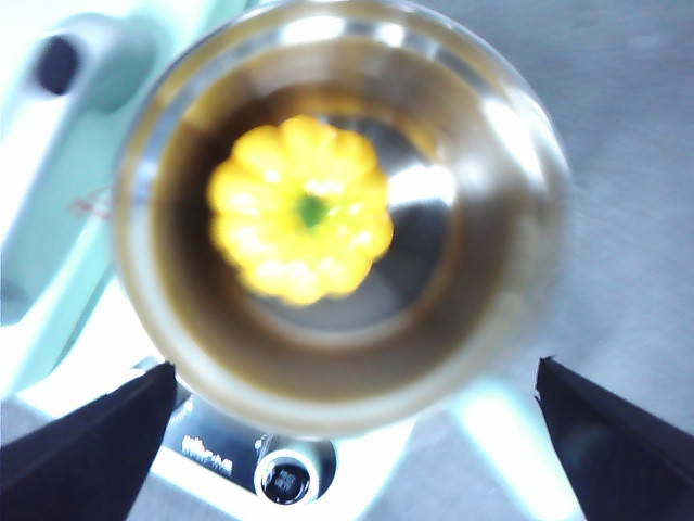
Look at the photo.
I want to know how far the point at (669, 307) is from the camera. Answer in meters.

Approximately 0.323 m.

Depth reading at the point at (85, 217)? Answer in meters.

Approximately 0.227 m.

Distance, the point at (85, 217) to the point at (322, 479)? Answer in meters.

Approximately 0.176 m.

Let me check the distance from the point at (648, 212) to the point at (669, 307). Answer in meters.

Approximately 0.065 m.

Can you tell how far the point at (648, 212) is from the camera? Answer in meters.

Approximately 0.317 m.

